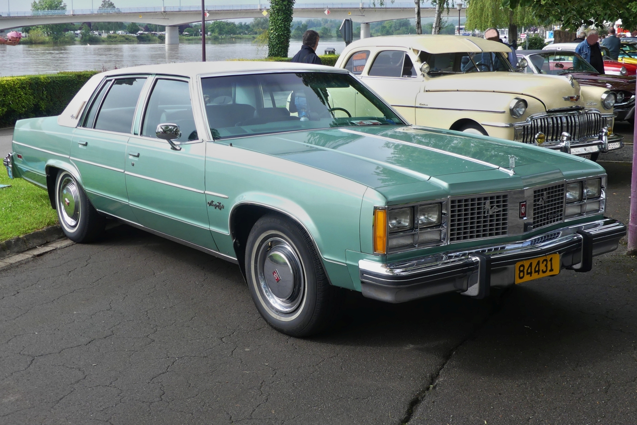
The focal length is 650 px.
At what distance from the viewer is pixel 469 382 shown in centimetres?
336

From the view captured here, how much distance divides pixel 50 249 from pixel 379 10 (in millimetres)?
72530

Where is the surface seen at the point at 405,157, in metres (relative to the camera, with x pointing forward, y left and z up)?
(3.89, -0.53, 0.33)

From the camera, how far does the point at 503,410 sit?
307 cm

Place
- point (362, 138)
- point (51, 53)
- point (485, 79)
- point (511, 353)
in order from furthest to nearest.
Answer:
point (51, 53) → point (485, 79) → point (362, 138) → point (511, 353)

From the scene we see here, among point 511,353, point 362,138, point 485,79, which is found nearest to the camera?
point 511,353

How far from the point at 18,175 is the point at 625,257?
6029 mm

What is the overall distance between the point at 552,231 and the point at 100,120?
3859 millimetres

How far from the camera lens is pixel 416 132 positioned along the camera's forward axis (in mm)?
4840

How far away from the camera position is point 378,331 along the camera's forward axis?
4055 mm

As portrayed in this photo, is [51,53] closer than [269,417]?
No

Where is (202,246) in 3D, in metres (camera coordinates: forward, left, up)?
(4.63, 0.83, -0.24)

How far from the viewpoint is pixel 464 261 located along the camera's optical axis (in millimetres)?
3410

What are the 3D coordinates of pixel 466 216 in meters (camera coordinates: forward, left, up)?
(3.54, -0.81, -0.02)

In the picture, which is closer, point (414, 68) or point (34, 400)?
point (34, 400)

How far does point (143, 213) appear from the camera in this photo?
16.6 feet

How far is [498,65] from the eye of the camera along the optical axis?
936 centimetres

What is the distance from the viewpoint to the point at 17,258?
19.0 feet

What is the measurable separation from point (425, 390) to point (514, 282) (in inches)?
30.8

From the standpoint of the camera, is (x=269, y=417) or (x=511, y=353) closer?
(x=269, y=417)

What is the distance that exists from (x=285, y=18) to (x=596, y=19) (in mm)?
26174

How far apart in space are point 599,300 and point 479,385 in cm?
166

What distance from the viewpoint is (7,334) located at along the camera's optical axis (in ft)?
13.4
